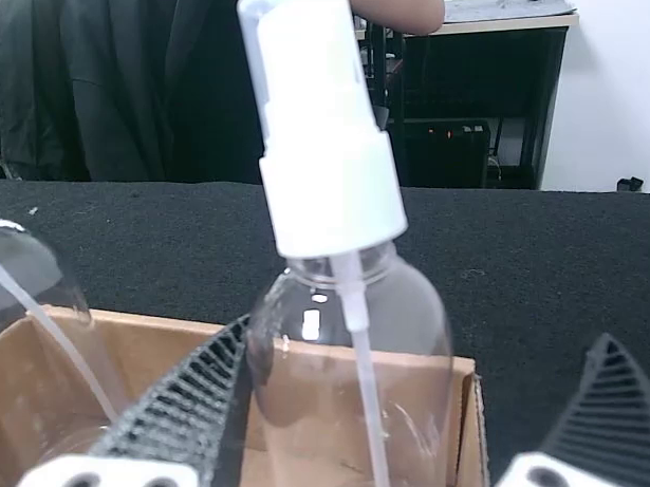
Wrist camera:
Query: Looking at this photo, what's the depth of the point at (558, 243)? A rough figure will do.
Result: Roughly 10 inches
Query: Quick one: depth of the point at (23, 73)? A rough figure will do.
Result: Roughly 20 inches
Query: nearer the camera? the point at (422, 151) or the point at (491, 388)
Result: The point at (491, 388)
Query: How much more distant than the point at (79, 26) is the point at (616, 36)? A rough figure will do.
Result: Roughly 35 inches
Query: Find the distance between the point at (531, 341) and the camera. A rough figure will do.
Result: Roughly 8 inches
